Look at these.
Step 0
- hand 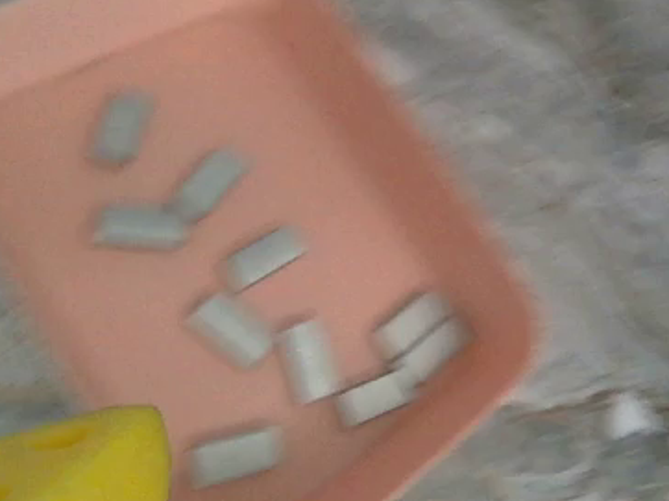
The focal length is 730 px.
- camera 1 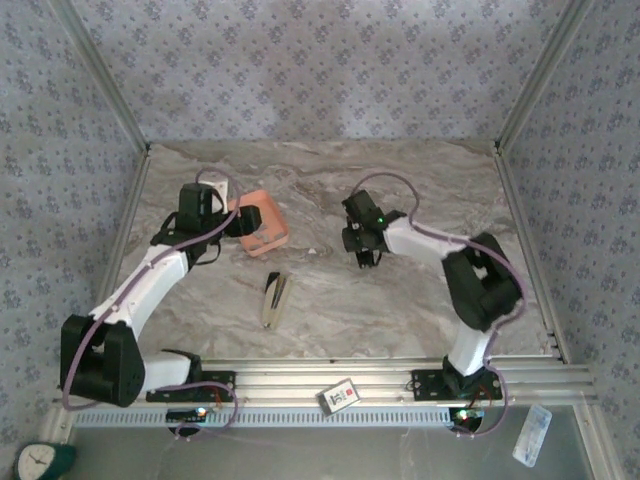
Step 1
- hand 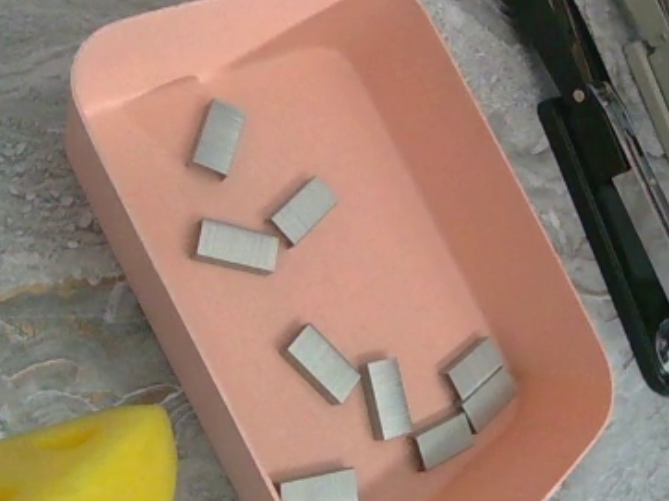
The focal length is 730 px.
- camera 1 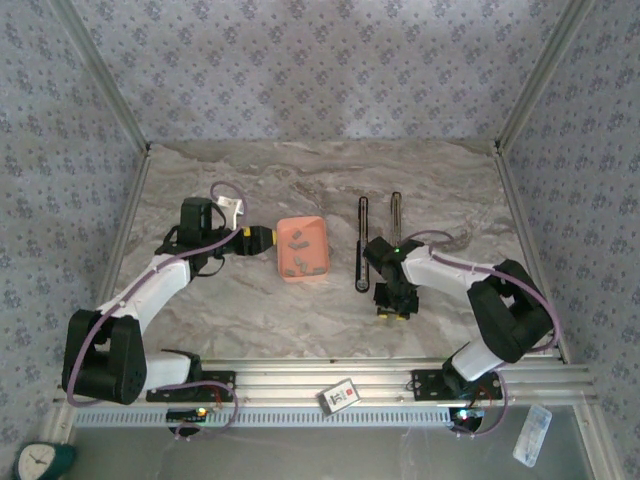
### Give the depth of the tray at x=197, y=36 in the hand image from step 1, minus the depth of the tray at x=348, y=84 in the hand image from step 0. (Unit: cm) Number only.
-4.1

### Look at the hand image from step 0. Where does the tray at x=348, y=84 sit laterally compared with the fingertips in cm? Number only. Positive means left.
+3.3

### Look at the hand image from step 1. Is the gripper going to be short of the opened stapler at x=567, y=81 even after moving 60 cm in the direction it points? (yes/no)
No.

